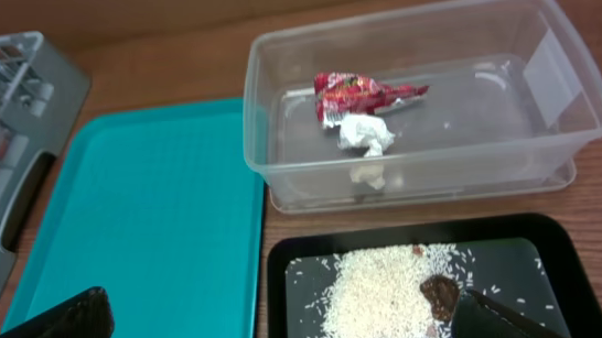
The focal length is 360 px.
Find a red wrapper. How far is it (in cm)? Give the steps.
Pixel: (351, 94)
Opposite edges: (316, 101), (427, 91)
Size in pixels = sqrt((427 - 316)^2 + (101 - 91)^2) = 111 px
True size: about 13.4 cm
Distance = focal length * true size / size in pixels = 360 * 13.4 / 111 = 43.5 cm
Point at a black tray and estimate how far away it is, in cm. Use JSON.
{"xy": [519, 238], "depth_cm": 34.6}
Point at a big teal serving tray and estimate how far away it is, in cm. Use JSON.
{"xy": [149, 233], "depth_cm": 44.4}
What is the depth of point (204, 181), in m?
0.463
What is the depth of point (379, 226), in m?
0.386
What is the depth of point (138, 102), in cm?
56.7
